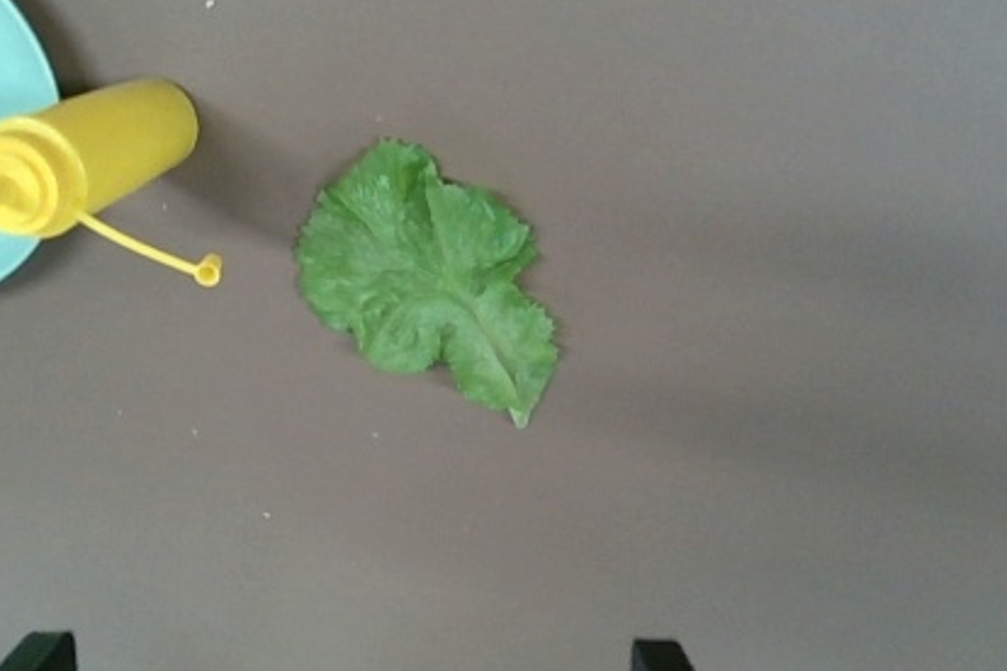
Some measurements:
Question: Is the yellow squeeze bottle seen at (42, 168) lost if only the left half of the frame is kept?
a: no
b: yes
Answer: a

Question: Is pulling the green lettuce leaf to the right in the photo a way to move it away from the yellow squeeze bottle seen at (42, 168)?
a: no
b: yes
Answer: b

